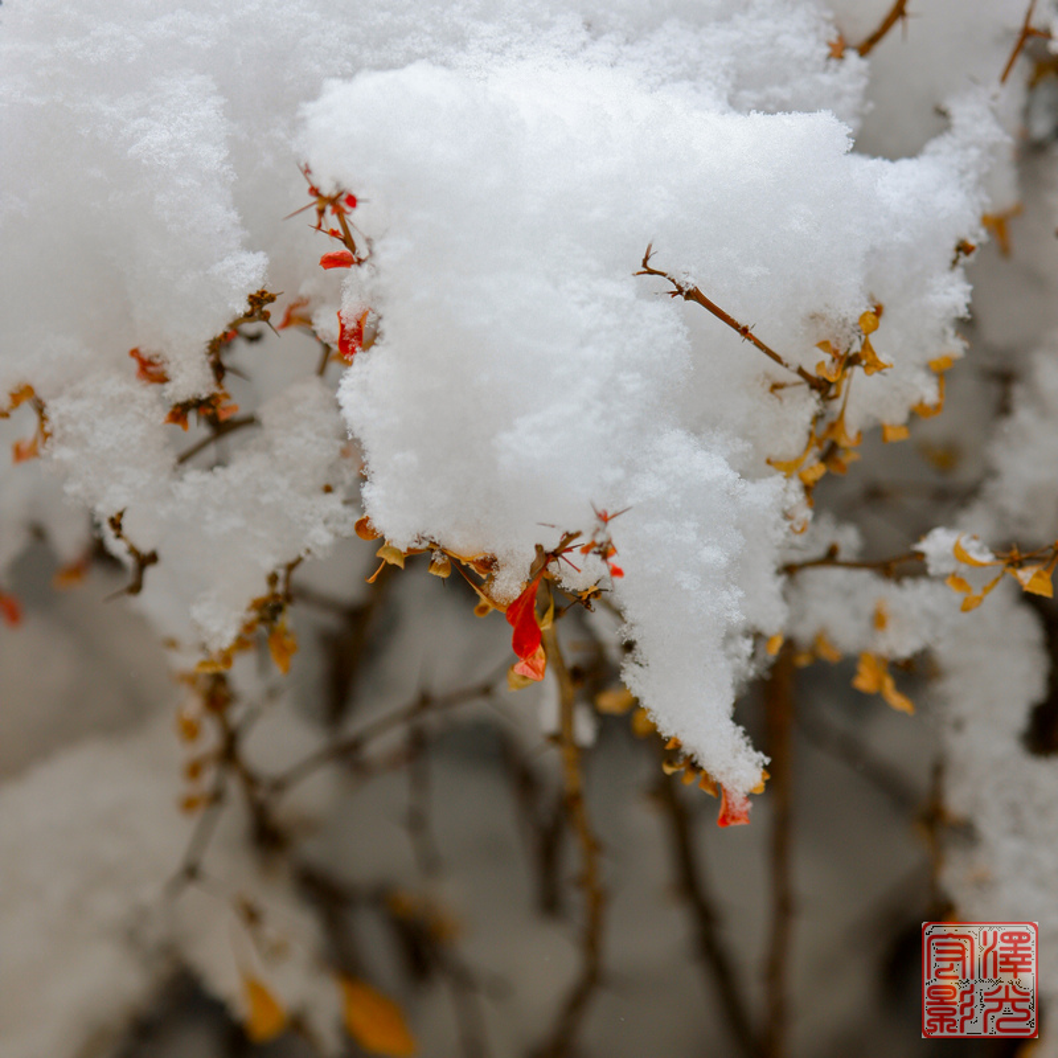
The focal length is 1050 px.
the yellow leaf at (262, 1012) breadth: 0.9 cm.
